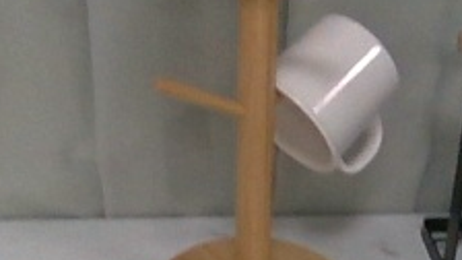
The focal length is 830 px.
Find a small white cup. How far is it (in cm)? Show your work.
Location: (337, 75)
Endpoints: (334, 170), (338, 16)
Apparent size = sqrt((338 - 334)^2 + (170 - 16)^2) = 154 px
Actual size ≈ 8.9 cm
Depth = focal length * actual size / apparent size = 830 * 8.9 / 154 = 48.0 cm
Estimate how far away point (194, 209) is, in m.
0.61
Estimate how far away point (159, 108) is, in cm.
54.5
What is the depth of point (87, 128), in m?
0.56
